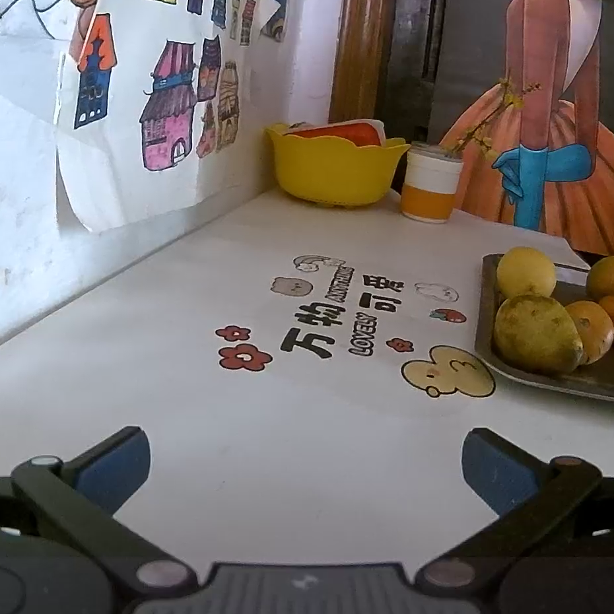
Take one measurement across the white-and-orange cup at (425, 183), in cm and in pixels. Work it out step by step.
True span: about 7.6 cm
Edges: (404, 178), (456, 190)
Span in the image = sqrt((456 - 404)^2 + (190 - 178)^2) = 53 px
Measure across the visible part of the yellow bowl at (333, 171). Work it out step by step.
True span: about 16.6 cm
Edges: (275, 161), (393, 175)
Span in the image = sqrt((393 - 275)^2 + (175 - 161)^2) = 119 px
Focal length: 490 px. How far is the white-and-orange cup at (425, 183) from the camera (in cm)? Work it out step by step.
Depth = focal length * true span / span in the image = 490 * 7.6 / 53 = 70.3 cm
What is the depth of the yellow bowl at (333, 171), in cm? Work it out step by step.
Depth = focal length * true span / span in the image = 490 * 16.6 / 119 = 68.4 cm
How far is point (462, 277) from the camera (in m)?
0.478
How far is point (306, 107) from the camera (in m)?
0.794
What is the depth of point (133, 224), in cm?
38.6
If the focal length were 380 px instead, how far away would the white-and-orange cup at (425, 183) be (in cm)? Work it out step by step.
Depth = focal length * true span / span in the image = 380 * 7.6 / 53 = 54.5 cm
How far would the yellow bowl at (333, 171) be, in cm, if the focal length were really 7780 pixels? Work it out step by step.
Depth = focal length * true span / span in the image = 7780 * 16.6 / 119 = 1085.3 cm
